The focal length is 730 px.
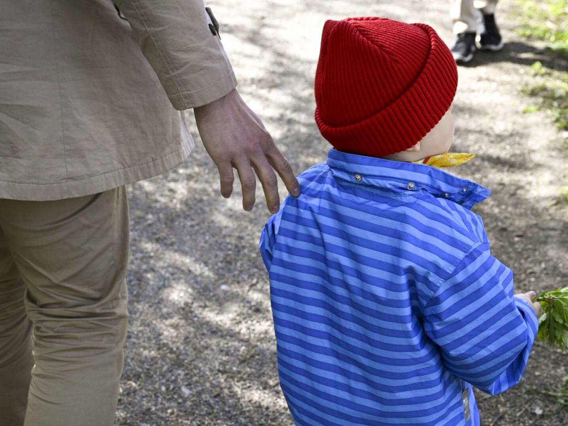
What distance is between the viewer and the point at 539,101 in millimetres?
4502

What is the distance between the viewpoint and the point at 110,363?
178 cm

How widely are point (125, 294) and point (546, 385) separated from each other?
5.15 feet

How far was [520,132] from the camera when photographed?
4.19 m

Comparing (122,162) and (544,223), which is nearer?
(122,162)

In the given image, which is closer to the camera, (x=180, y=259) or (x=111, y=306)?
(x=111, y=306)

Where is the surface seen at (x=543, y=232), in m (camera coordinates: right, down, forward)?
(1.19, 0.09, 3.39)

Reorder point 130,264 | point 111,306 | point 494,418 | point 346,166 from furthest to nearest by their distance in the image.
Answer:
point 130,264 → point 494,418 → point 111,306 → point 346,166

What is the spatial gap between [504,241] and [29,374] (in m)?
2.16

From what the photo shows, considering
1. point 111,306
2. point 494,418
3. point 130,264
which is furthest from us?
point 130,264

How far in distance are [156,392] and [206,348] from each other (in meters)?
0.27

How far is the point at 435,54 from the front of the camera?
1443mm

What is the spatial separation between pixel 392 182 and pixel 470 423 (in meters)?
0.65

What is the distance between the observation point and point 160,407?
257 centimetres

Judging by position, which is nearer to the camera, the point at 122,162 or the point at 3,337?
the point at 122,162

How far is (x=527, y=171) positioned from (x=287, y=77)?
1.80 m

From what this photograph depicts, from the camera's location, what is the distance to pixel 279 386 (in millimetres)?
2650

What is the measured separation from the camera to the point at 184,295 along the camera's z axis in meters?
3.10

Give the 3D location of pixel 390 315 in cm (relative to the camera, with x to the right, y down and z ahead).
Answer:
(21, 20, 146)

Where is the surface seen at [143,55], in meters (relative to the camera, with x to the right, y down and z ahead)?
(-0.32, -0.36, 1.68)

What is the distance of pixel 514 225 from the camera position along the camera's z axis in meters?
3.46

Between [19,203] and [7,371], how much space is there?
2.17ft

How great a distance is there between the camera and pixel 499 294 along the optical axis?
1.42 m
